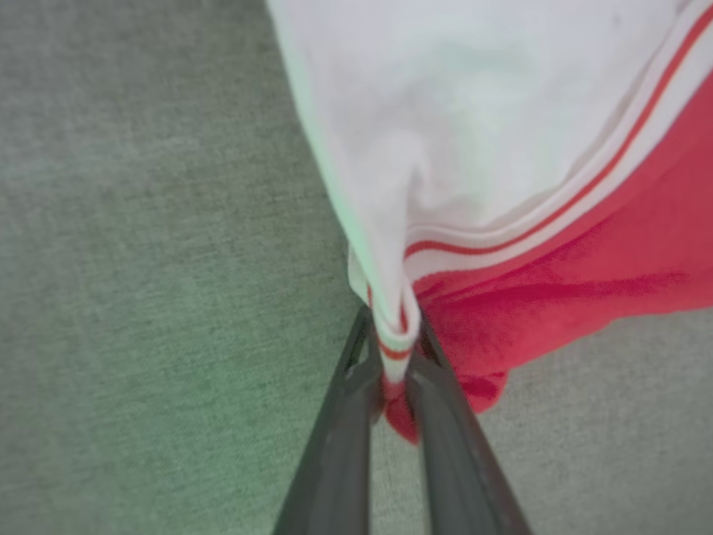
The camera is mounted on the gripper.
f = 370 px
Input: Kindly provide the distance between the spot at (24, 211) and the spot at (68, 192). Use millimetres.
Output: 12 millimetres.
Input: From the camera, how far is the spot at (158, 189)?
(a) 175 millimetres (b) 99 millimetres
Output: b
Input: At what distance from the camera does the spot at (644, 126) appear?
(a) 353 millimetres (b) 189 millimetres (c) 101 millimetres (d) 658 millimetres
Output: c
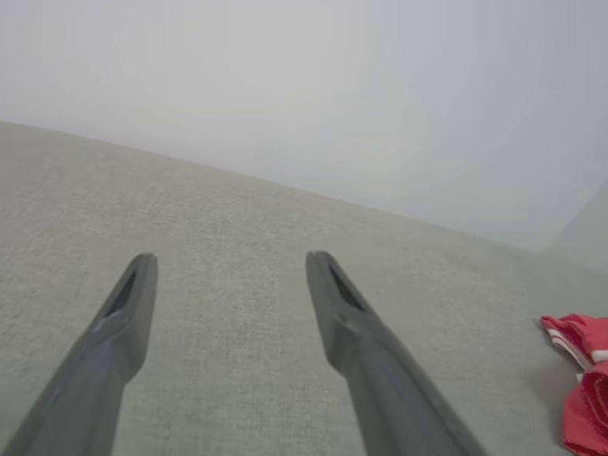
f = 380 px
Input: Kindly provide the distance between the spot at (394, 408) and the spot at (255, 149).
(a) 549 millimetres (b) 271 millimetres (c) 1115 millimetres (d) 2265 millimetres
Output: a
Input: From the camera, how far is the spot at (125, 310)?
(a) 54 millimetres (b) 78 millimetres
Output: b
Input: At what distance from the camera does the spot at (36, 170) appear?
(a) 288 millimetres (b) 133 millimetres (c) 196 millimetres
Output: a
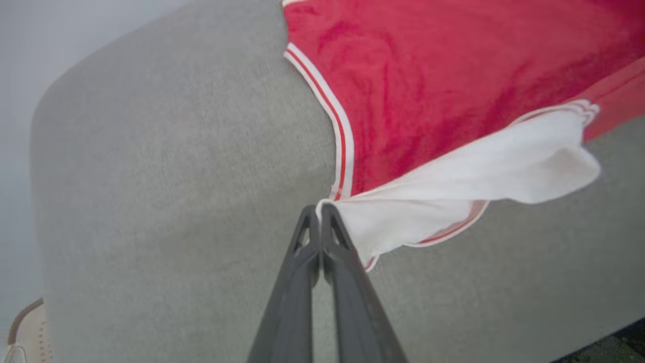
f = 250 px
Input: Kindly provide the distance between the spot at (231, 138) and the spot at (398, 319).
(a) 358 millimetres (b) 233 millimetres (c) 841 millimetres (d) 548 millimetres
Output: b
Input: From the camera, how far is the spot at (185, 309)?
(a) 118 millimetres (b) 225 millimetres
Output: b
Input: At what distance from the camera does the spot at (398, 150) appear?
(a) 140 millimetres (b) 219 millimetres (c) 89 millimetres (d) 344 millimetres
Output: b
